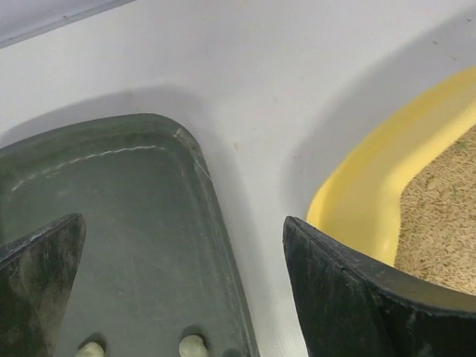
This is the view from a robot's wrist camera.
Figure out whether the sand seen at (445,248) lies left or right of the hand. Easy: right.
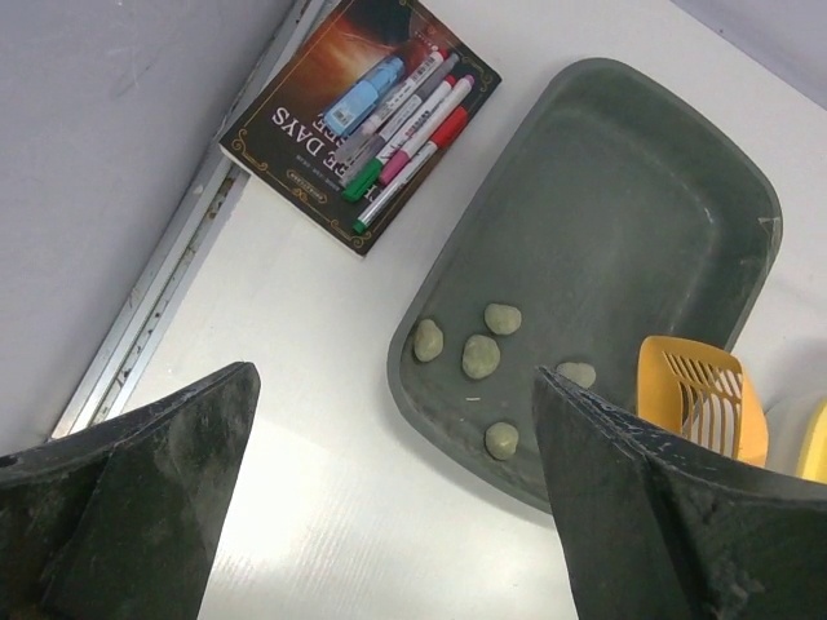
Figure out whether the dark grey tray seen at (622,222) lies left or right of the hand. Easy: right.
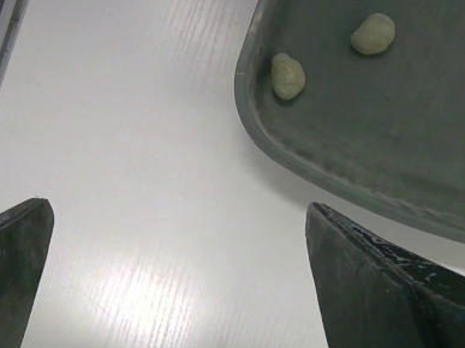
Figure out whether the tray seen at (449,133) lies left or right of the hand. Easy: right.
